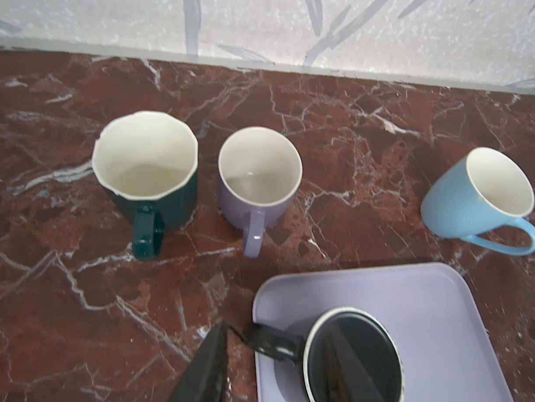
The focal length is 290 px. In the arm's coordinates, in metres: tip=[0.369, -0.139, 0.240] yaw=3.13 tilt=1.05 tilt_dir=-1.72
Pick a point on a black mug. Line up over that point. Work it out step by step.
Black mug: at (295, 345)
Going straight down, the gripper lands at: (222, 363)
Error right in the picture ≈ 0.048 m
Error up in the picture ≈ 0.010 m
Picture right, in the arm's axes = (cos(yaw), sin(yaw)) = (cos(3.13), sin(3.13)) = (-1.000, 0.012)
Picture up, in the arm's axes = (-sin(yaw), cos(yaw)) = (-0.012, -1.000)
Move = error right × picture right + error up × picture up = 0.048 × (-1.000, 0.012) + 0.010 × (-0.012, -1.000) = (-0.048, -0.009) m
Target = tip + move = (0.369, -0.139) + (-0.048, -0.009) = (0.321, -0.148) m
Distance to move = √((-0.048)² + (-0.009)²) = 0.049 m
Lined up already (within 0.02 m)? 0.049 ≥ 0.02, so no
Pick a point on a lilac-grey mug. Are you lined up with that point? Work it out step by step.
Lilac-grey mug: at (260, 165)
Going straight down, the gripper lands at: (222, 363)
Error right in the picture ≈ 0.026 m
Error up in the picture ≈ 0.192 m
Picture right, in the arm's axes = (cos(yaw), sin(yaw)) = (cos(3.13), sin(3.13)) = (-1.000, 0.012)
Picture up, in the arm's axes = (-sin(yaw), cos(yaw)) = (-0.012, -1.000)
Move = error right × picture right + error up × picture up = 0.026 × (-1.000, 0.012) + 0.192 × (-0.012, -1.000) = (-0.028, -0.192) m
Target = tip + move = (0.369, -0.139) + (-0.028, -0.192) = (0.341, -0.331) m
Distance to move = √((-0.028)² + (-0.192)²) = 0.194 m
Lined up (within 0.02 m)? 0.194 ≥ 0.02, so no
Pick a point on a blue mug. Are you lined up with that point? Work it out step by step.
Blue mug: at (481, 197)
Going straight down, the gripper lands at: (222, 363)
Error right in the picture ≈ 0.256 m
Error up in the picture ≈ 0.140 m
Picture right, in the arm's axes = (cos(yaw), sin(yaw)) = (cos(3.13), sin(3.13)) = (-1.000, 0.012)
Picture up, in the arm's axes = (-sin(yaw), cos(yaw)) = (-0.012, -1.000)
Move = error right × picture right + error up × picture up = 0.256 × (-1.000, 0.012) + 0.140 × (-0.012, -1.000) = (-0.258, -0.137) m
Target = tip + move = (0.369, -0.139) + (-0.258, -0.137) = (0.111, -0.276) m
Distance to move = √((-0.258)² + (-0.137)²) = 0.292 m
Lined up (within 0.02 m)? 0.292 ≥ 0.02, so no
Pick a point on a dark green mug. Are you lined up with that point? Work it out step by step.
Dark green mug: at (146, 145)
Going straight down, the gripper lands at: (222, 363)
Error right in the picture ≈ -0.092 m
Error up in the picture ≈ 0.163 m
Picture right, in the arm's axes = (cos(yaw), sin(yaw)) = (cos(3.13), sin(3.13)) = (-1.000, 0.012)
Picture up, in the arm's axes = (-sin(yaw), cos(yaw)) = (-0.012, -1.000)
Move = error right × picture right + error up × picture up = -0.092 × (-1.000, 0.012) + 0.163 × (-0.012, -1.000) = (0.090, -0.164) m
Target = tip + move = (0.369, -0.139) + (0.090, -0.164) = (0.459, -0.303) m
Distance to move = √(0.090² + (-0.164)²) = 0.187 m
Lined up (within 0.02 m)? 0.187 ≥ 0.02, so no
